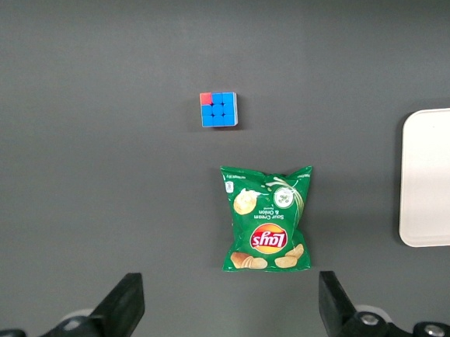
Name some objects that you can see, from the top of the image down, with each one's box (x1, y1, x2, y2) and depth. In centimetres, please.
rubik's cube: [200, 92, 238, 127], 49.5 cm
green chip bag: [221, 166, 312, 272], 53.1 cm

